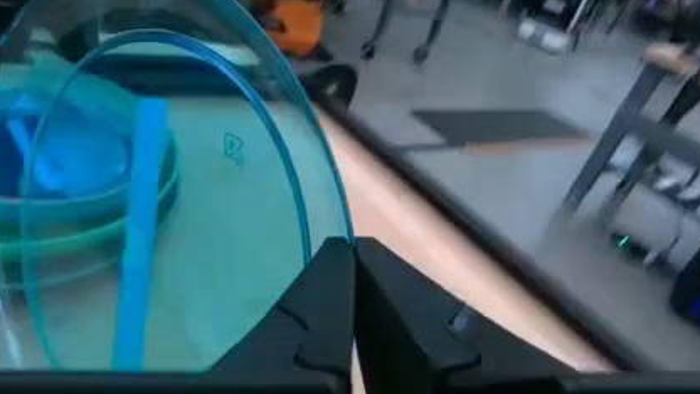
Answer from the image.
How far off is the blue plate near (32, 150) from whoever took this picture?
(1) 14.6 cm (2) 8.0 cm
1
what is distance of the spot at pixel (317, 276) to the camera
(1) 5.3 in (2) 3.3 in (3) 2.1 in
2
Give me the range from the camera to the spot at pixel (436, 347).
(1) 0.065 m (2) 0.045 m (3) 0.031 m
1
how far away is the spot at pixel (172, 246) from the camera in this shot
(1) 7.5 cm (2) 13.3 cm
2
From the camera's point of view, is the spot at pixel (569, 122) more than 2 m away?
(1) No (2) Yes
2
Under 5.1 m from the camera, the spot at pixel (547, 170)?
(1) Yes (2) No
1
